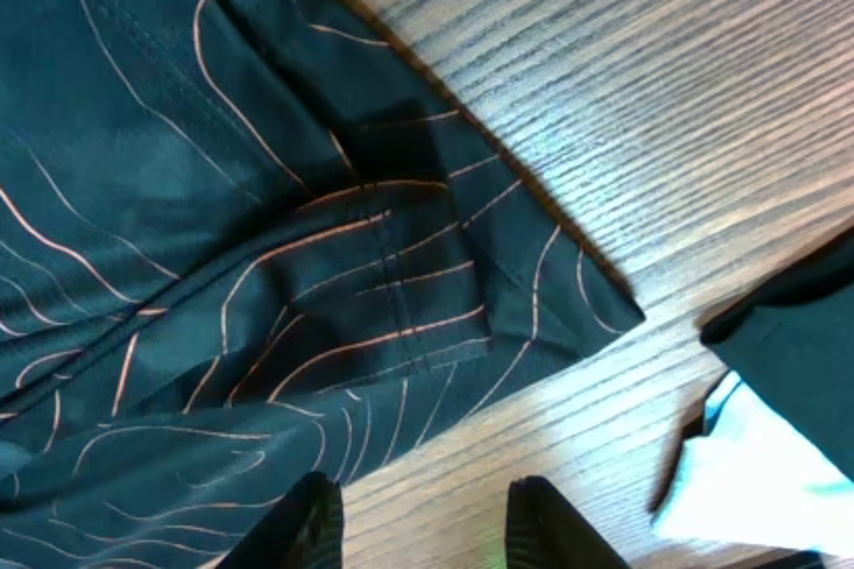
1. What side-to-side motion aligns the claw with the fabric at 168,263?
Estimate: 6.2 cm to the left.
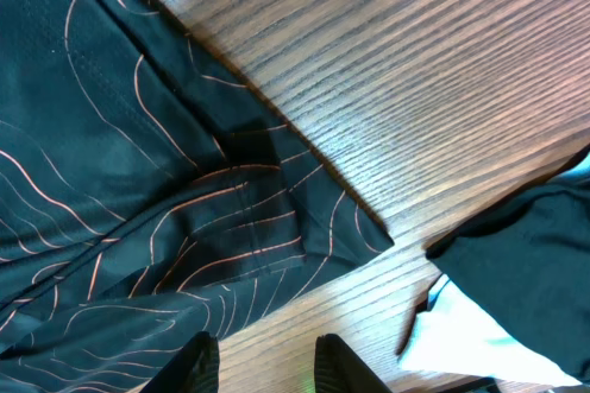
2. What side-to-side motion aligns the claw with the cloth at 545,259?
Estimate: 14.6 cm to the right.
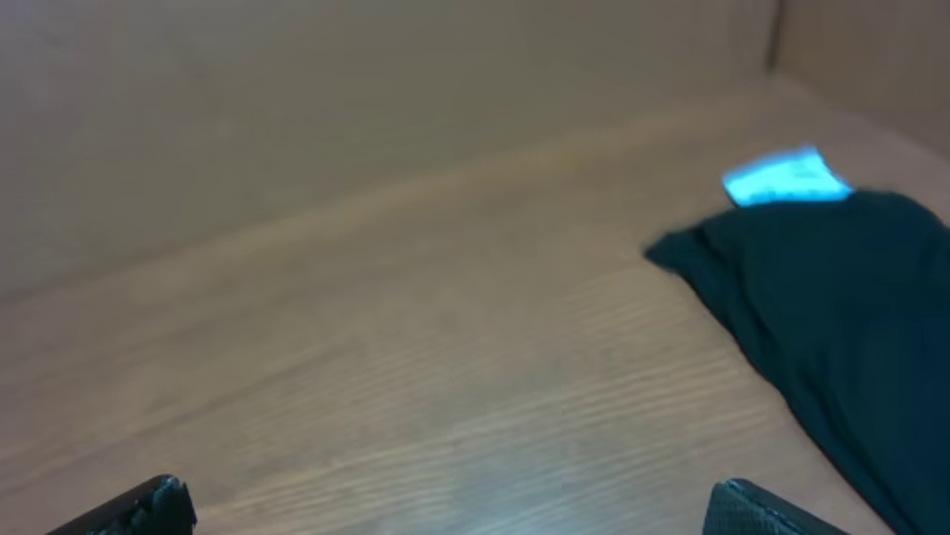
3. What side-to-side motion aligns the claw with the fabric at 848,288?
Estimate: 29.1 cm to the right.
